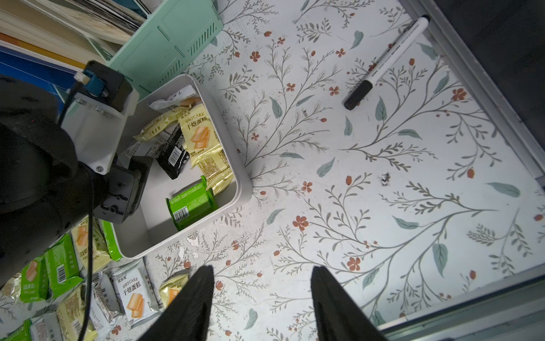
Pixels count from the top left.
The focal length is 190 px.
Input: Please identify which of the yellow packet @ (201, 145) and the storage box @ (148, 231) is nearest the camera.
Output: the yellow packet
Input: What does the yellow packet @ (201, 145) measure across in centimeters?
Output: 4.3 cm
